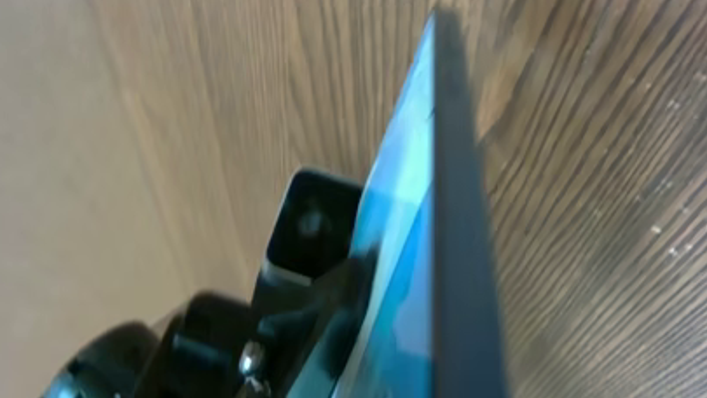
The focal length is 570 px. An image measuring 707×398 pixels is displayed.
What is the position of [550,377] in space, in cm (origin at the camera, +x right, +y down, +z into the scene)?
(11.0, 9.9, 31.2)

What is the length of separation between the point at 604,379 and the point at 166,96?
39.1 centimetres

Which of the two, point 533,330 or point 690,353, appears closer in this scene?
point 690,353

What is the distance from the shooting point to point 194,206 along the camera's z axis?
1.937 feet

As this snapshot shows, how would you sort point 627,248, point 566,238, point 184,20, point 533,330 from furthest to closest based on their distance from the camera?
point 184,20
point 533,330
point 566,238
point 627,248

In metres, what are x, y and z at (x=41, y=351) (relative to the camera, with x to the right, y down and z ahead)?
(-0.397, 0.194, 0.711)

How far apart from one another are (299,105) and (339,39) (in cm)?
6.9

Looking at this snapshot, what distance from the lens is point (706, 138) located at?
7.16 inches

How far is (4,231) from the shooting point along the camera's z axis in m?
0.566

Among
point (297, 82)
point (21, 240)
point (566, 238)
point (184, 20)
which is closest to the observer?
point (566, 238)

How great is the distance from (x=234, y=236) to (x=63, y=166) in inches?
7.56

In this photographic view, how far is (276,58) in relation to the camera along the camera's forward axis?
1.088 feet

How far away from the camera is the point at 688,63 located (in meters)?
0.172

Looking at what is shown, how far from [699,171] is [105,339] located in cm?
23.9

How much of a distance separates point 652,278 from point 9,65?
1.640ft

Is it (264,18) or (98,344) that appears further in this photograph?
(264,18)

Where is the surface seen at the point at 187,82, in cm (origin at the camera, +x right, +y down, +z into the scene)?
(-12.8, -8.9, 43.7)

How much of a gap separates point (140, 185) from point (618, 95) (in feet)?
1.920

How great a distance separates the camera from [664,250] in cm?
21.6

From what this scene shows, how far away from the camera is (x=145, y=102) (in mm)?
528

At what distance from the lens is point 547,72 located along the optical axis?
0.210 metres

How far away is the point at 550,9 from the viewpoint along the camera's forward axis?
0.640 feet

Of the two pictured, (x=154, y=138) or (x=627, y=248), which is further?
(x=154, y=138)
